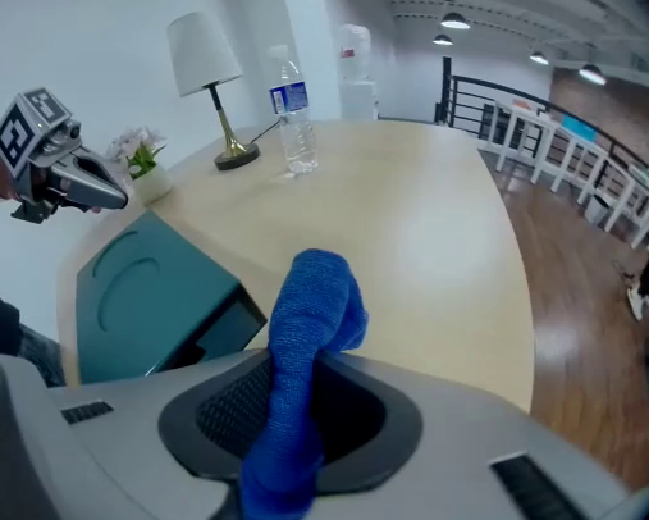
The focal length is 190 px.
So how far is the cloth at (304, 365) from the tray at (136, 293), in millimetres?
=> Best guess: 154 mm.
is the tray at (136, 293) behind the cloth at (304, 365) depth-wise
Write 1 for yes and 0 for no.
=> 1
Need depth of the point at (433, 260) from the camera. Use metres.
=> Around 0.200 m.
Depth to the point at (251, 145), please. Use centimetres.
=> Looks like 46.3 cm.
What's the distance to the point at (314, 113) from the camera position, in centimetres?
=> That's 98.0 cm.
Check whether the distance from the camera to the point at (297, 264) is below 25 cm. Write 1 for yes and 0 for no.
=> 1
